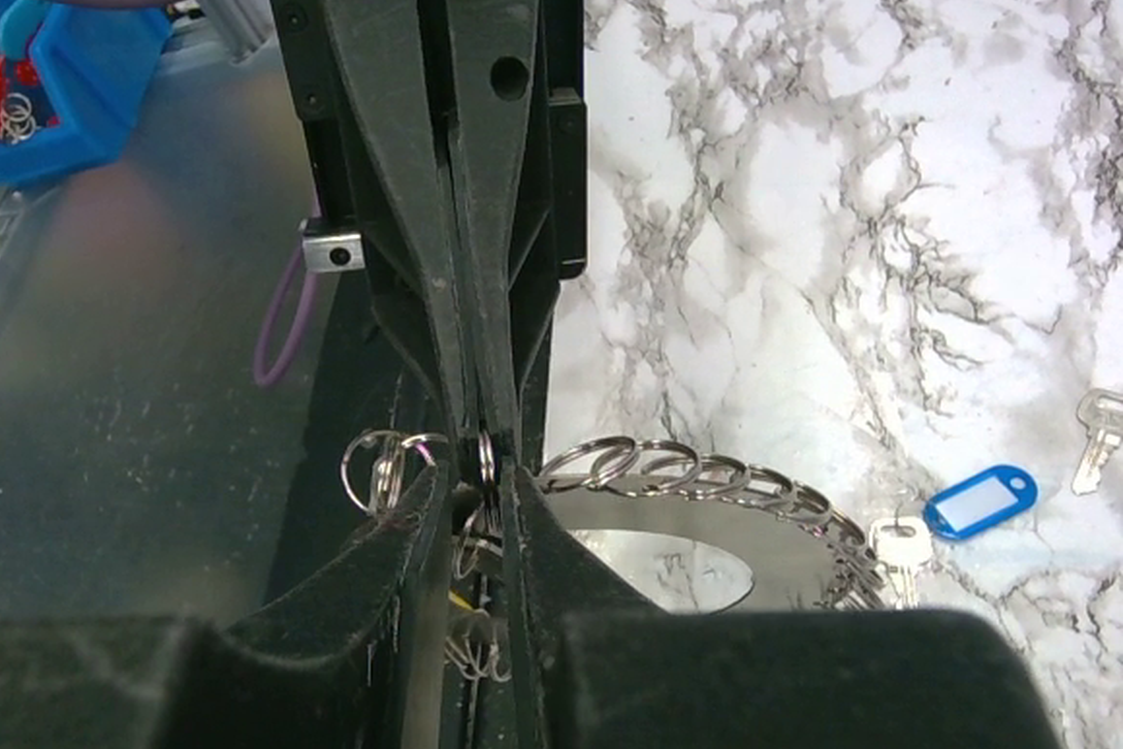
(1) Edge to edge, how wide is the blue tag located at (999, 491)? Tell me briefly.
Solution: Around 2.2 cm, I'd say.
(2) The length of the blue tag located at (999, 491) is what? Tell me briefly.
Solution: About 5.0 cm, I think.
